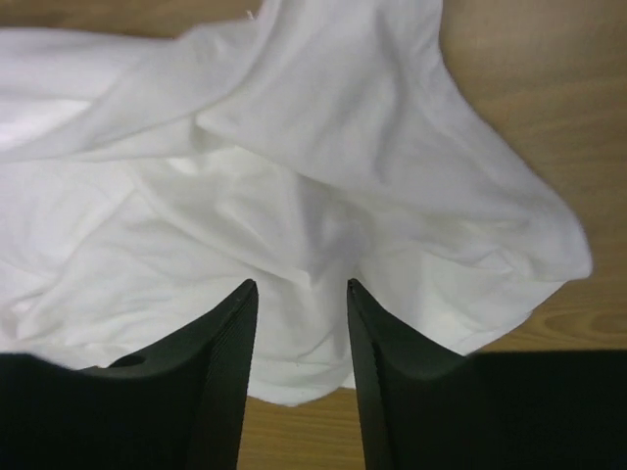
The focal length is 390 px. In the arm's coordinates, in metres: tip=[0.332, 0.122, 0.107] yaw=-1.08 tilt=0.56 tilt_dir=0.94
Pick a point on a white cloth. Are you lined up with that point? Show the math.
White cloth: pixel (299, 149)
Going straight down, the gripper lands at: (346, 215)
Offset right in the image ≈ -0.028 m
Offset up in the image ≈ 0.039 m
Image right, in the arm's axes = (cos(yaw), sin(yaw)) = (cos(-1.08), sin(-1.08)) = (0.471, -0.882)
Image up, in the arm's axes = (-sin(yaw), cos(yaw)) = (0.882, 0.471)
Move = offset right × image right + offset up × image up = -0.028 × (0.471, -0.882) + 0.039 × (0.882, 0.471) = (0.021, 0.043) m
Goal = tip + move = (0.332, 0.122) + (0.021, 0.043) = (0.353, 0.165) m
Distance to move = √(0.021² + 0.043²) = 0.048 m
Lined up (within 0.02 m)? 0.048 ≥ 0.02, so no
